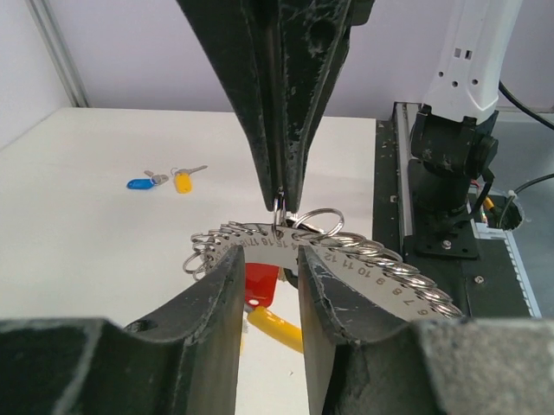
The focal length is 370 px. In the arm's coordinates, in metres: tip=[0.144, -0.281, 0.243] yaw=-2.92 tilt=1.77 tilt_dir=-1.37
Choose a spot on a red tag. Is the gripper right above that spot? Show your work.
Red tag: pixel (260, 280)
Spot straight below the gripper: (279, 326)
Gap right in the picture: about -0.006 m
Gap up in the picture: about 0.013 m
Picture right, in the arm's axes = (cos(yaw), sin(yaw)) = (cos(-2.92), sin(-2.92)) = (-0.976, -0.220)
Picture up, in the arm's axes = (-sin(yaw), cos(yaw)) = (0.220, -0.976)
Move = gap right * picture right + gap up * picture up = -0.006 * (-0.976, -0.220) + 0.013 * (0.220, -0.976) = (0.009, -0.011) m
Target = tip + move = (0.144, -0.281) + (0.009, -0.011) = (0.153, -0.292) m
Distance to move = sqrt(0.009^2 + (-0.011)^2) = 0.014 m
Lined up (within 0.02 m)? 0.014 < 0.02, so yes
